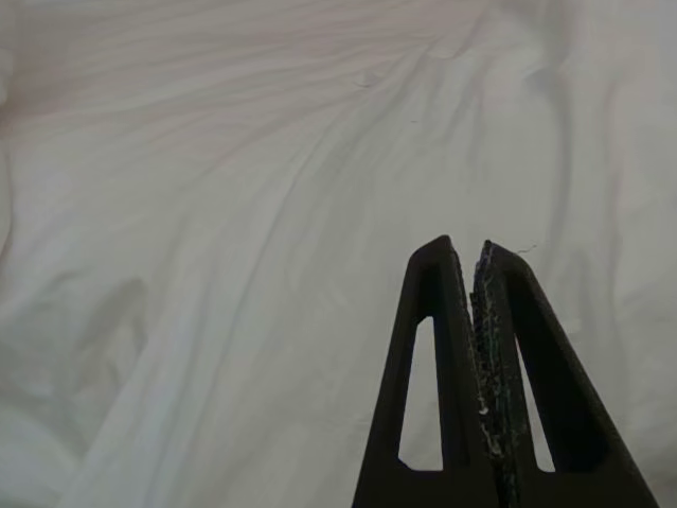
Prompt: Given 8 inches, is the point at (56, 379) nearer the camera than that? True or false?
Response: False.

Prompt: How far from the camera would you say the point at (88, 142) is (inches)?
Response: 18 inches.

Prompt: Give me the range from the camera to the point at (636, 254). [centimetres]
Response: 30 centimetres.

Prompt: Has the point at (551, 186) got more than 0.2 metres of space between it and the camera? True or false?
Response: True.

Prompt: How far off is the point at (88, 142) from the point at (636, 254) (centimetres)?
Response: 34 centimetres.

